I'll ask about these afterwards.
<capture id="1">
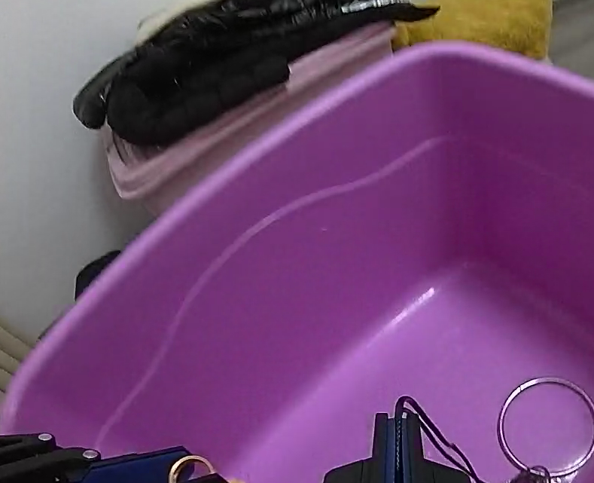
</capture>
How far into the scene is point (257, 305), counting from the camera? The z-distance from the camera to point (257, 305) is 28.8 centimeters.
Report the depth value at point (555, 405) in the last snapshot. The camera's distance to point (555, 405) in the last snapshot comes out to 26.1 centimeters.
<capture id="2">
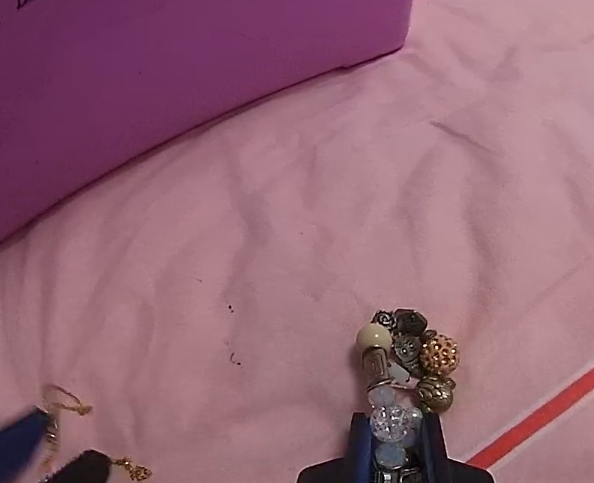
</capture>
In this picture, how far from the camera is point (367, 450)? Relative to the camera, point (367, 450) sits at a depth of 9.7 centimeters.
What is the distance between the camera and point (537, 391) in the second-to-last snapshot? Point (537, 391) in the second-to-last snapshot lies at roughly 27.3 centimeters from the camera.
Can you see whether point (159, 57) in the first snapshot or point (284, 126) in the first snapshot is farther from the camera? Of the two, point (159, 57) in the first snapshot and point (284, 126) in the first snapshot, the farther is point (159, 57) in the first snapshot.
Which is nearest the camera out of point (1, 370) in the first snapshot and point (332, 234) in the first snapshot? From the camera's viewpoint, the closer of point (1, 370) in the first snapshot and point (332, 234) in the first snapshot is point (332, 234) in the first snapshot.
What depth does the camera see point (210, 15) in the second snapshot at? From the lens, point (210, 15) in the second snapshot is about 16.7 centimeters away.
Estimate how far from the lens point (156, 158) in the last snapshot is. The camera is separated from point (156, 158) in the last snapshot by 20.2 centimeters.
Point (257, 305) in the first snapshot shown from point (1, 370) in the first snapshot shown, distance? As the crow flies, point (257, 305) in the first snapshot shown to point (1, 370) in the first snapshot shown is 132.2 centimeters.
